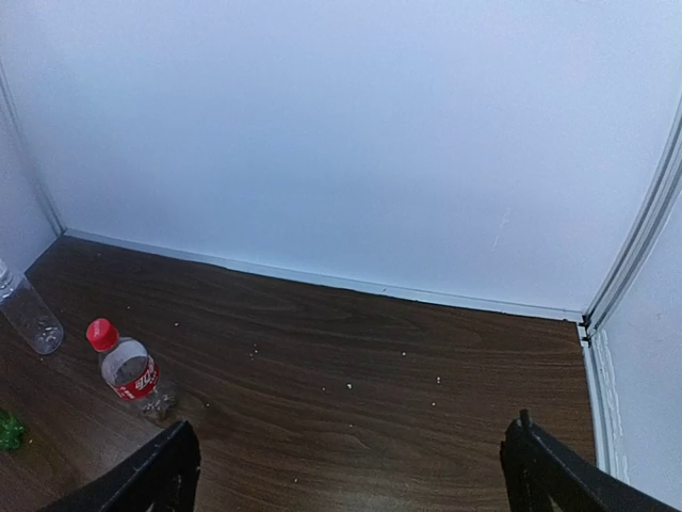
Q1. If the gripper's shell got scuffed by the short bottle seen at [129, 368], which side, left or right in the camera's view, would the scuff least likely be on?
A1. Right

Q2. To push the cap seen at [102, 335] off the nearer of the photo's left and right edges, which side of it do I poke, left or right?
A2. Right

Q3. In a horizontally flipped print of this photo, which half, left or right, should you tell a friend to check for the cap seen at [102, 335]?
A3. Right

